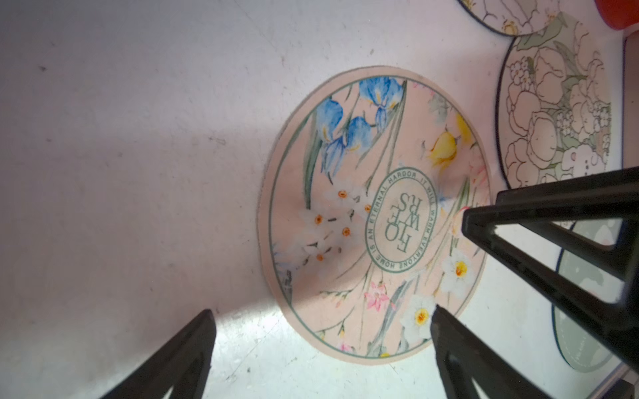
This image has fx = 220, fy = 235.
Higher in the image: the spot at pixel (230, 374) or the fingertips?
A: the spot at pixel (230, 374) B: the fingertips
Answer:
B: the fingertips
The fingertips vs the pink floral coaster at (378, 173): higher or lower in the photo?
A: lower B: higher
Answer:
A: lower
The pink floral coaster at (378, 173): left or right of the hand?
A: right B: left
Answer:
A: right
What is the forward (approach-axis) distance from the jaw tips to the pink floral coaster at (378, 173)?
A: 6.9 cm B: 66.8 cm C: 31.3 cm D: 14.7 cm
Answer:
A: 6.9 cm
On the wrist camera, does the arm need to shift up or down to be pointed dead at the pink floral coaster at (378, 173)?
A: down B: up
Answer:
B: up
